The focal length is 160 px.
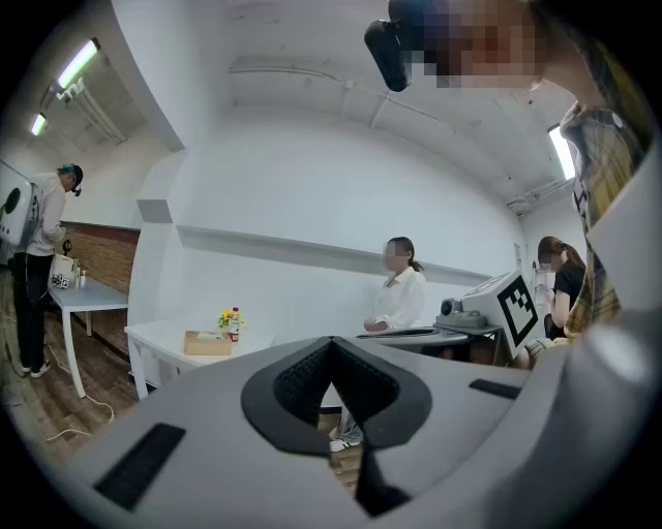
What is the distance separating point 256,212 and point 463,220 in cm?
209.0

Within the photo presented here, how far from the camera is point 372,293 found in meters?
1.268

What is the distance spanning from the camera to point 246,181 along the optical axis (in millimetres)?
1052

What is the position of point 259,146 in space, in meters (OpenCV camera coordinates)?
(-0.630, -1.028, 1.114)

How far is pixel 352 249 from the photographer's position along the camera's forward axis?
1.117 metres

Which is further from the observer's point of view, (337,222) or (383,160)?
(383,160)

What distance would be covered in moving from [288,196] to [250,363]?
118.7 cm

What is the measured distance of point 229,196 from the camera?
1.011 m

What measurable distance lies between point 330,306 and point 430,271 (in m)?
1.053

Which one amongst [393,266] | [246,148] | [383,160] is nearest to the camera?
[393,266]

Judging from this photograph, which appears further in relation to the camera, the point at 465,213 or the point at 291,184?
the point at 465,213

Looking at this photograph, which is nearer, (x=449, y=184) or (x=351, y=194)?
(x=351, y=194)

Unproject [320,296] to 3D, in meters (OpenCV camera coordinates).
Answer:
(-0.083, 0.259, 1.189)

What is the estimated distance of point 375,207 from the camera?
1206 millimetres

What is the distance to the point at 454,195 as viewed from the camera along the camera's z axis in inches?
57.49

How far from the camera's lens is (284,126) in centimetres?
118.9

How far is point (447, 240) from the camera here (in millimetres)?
1329

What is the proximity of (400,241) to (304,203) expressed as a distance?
28.71 inches

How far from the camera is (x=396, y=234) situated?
1207 millimetres

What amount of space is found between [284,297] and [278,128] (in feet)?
5.086

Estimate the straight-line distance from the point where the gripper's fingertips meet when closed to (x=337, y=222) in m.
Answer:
1.073

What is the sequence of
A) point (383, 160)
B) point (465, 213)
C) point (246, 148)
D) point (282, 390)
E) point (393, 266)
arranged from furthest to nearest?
1. point (465, 213)
2. point (383, 160)
3. point (246, 148)
4. point (393, 266)
5. point (282, 390)

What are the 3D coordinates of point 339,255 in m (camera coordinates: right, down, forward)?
(0.073, -0.056, 1.256)

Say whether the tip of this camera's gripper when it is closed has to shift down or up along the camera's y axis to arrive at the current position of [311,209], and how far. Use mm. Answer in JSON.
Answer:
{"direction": "up", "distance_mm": 446}

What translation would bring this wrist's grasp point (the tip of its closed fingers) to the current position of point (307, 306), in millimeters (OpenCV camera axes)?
(-185, 283, 1053)

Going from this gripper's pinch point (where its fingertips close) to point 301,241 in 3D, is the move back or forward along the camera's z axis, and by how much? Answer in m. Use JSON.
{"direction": "forward", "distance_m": 0.954}

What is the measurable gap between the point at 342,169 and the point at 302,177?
351 millimetres
